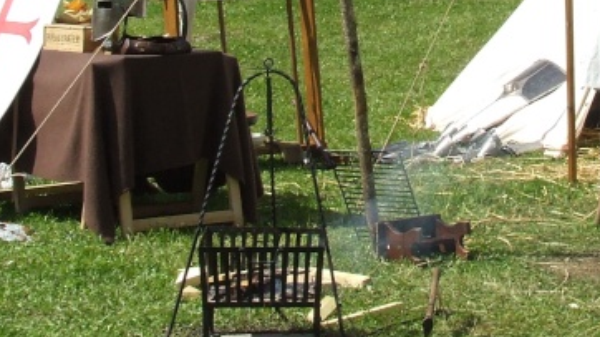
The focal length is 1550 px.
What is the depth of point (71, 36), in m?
6.04
